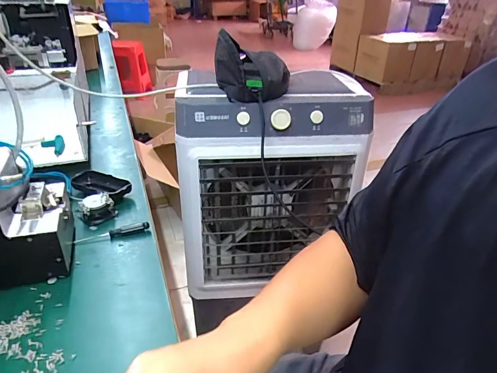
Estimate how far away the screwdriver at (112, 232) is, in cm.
56.4
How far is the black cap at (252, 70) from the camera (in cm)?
77.2
